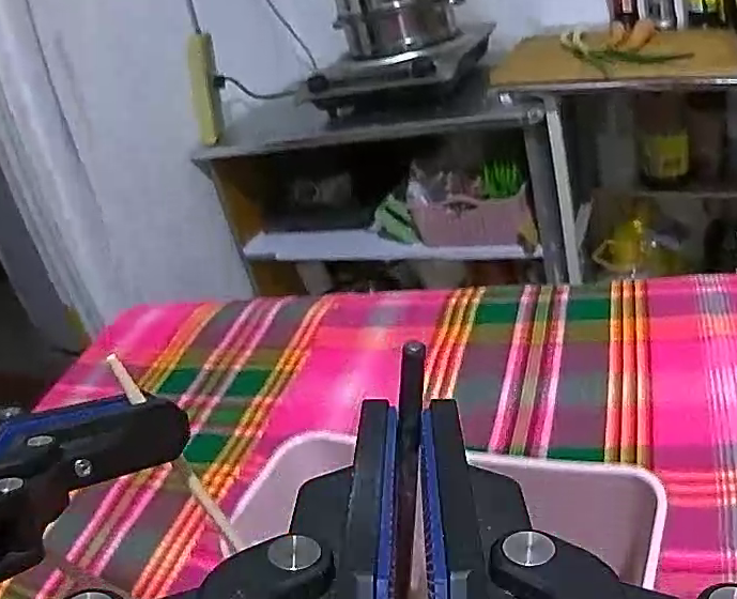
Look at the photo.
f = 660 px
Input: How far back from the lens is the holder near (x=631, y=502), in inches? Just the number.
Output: 8.0
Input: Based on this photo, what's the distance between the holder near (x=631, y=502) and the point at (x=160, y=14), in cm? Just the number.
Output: 129.4
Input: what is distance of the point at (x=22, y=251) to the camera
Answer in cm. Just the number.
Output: 180.2
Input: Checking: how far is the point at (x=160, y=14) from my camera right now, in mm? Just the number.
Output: 1202
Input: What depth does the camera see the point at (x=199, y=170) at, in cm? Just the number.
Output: 135.6
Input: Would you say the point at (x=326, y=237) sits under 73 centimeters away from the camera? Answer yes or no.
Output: No
